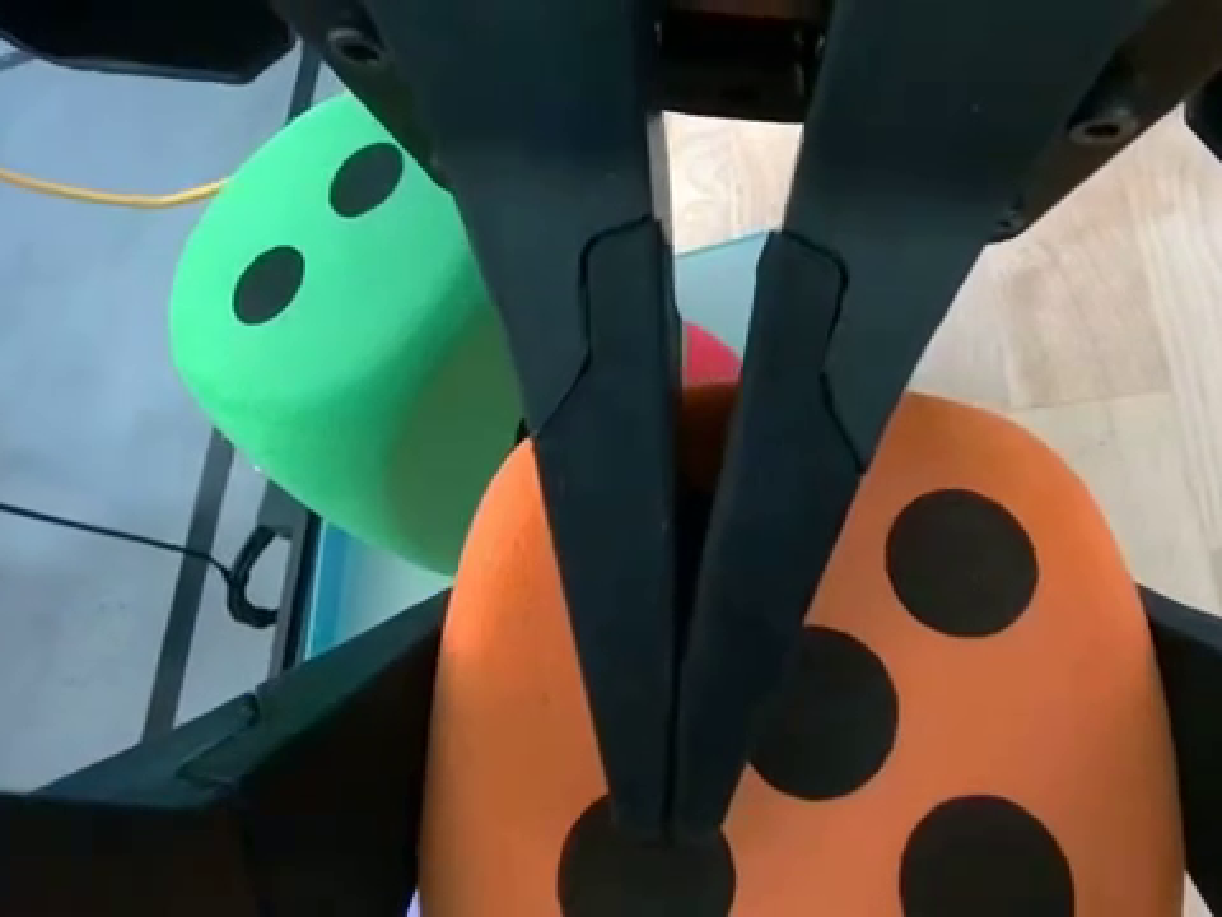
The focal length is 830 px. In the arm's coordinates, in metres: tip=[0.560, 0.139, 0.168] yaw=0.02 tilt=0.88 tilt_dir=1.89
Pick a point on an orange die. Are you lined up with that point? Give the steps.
Orange die: pixel (910, 666)
Where the gripper would land if lowered vertically: (785, 609)
Gap right in the image ≈ 0.017 m
Gap up in the image ≈ -0.011 m
Image right, in the arm's axes = (cos(yaw), sin(yaw)) = (cos(0.02), sin(0.02)) = (1.000, 0.020)
Image up, in the arm's axes = (-sin(yaw), cos(yaw)) = (-0.020, 1.000)
Move = gap right * image right + gap up * image up = 0.017 * (1.000, 0.020) + (-0.011) * (-0.020, 1.000) = (0.017, -0.011) m
Goal = tip + move = (0.560, 0.139) + (0.017, -0.011) = (0.577, 0.128) m
Length of the move = sqrt(0.017^2 + (-0.011)^2) = 0.02025 m
Lined up (within 0.02 m)? 0.02025 >= 0.02, so no
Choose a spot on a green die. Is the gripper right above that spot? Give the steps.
Green die: pixel (337, 322)
Where the gripper would land if lowered vertically: (785, 609)
Gap right in the image ≈ -0.073 m
Gap up in the image ≈ 0.054 m
Image right, in the arm's axes = (cos(yaw), sin(yaw)) = (cos(0.02), sin(0.02)) = (1.000, 0.020)
Image up, in the arm's axes = (-sin(yaw), cos(yaw)) = (-0.020, 1.000)
Move = gap right * image right + gap up * image up = -0.073 * (1.000, 0.020) + 0.054 * (-0.020, 1.000) = (-0.074, 0.053) m
Goal = tip + move = (0.560, 0.139) + (-0.074, 0.053) = (0.486, 0.192) m
Length of the move = sqrt((-0.074)^2 + 0.053^2) = 0.091 m
Lined up (within 0.02 m)? 0.091 >= 0.02, so no
